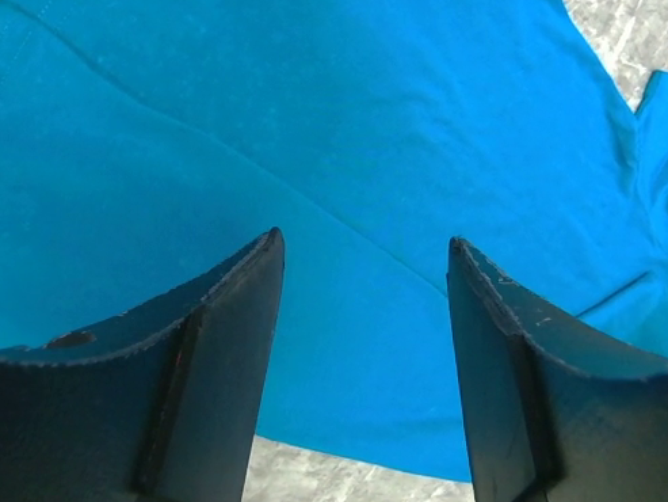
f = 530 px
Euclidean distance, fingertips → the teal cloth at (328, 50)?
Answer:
14.4 cm
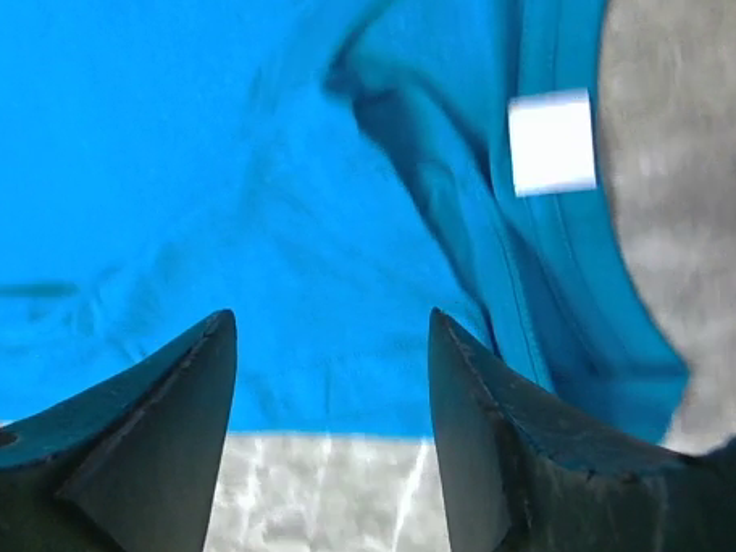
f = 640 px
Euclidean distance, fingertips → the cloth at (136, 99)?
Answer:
16.3 cm
